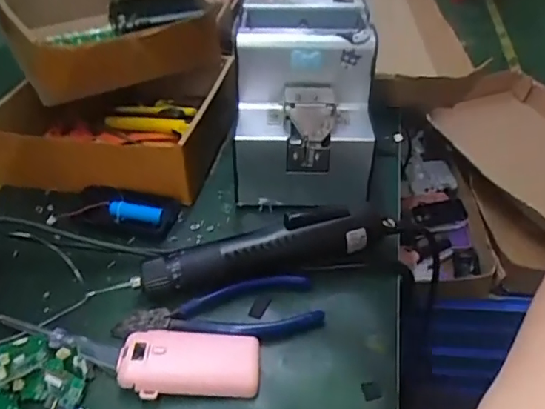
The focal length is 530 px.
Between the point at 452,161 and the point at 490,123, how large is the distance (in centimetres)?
30.8

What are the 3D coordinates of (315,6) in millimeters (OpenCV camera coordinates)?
(41, -191, 506)

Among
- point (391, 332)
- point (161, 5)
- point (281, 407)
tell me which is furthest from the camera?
point (161, 5)

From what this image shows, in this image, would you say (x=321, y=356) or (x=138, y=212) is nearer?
(x=321, y=356)

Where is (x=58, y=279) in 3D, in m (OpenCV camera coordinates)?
(-0.177, 0.062, 0.435)

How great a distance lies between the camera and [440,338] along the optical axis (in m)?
0.889

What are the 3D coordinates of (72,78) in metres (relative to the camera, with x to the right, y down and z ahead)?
(-0.193, -0.122, 0.506)

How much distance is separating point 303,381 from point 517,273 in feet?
1.871

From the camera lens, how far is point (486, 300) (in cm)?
82.6

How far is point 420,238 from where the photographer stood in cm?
91.0

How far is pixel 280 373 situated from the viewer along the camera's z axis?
0.365m

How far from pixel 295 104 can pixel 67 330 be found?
0.256 meters

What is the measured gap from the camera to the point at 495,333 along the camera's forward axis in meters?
0.876

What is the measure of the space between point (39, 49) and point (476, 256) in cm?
73.6

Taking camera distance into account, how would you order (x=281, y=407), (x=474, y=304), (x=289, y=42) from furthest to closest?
(x=474, y=304) → (x=289, y=42) → (x=281, y=407)

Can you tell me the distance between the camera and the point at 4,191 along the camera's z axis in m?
0.515

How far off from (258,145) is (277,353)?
0.174 meters

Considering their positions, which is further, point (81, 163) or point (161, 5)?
point (161, 5)

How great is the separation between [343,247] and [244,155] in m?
0.118

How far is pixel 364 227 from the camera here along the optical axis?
424mm

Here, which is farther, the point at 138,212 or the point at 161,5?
the point at 161,5

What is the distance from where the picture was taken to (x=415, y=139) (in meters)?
1.126

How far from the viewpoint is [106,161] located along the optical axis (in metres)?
0.477
